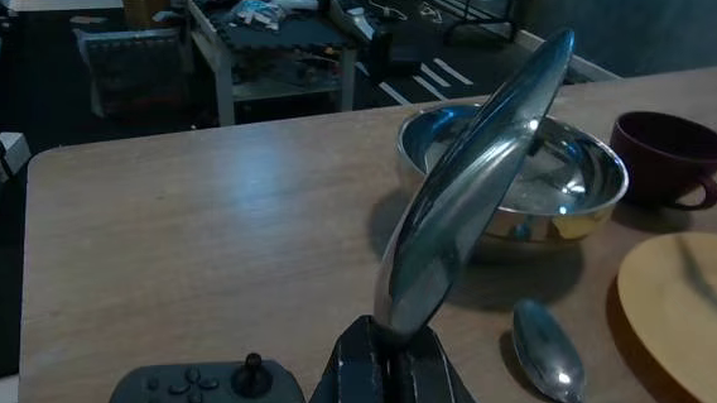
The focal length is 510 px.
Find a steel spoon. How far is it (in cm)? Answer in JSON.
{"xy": [471, 176], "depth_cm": 8.0}
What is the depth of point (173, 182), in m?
0.438
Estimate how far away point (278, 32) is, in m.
1.518
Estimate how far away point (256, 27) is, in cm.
151.3
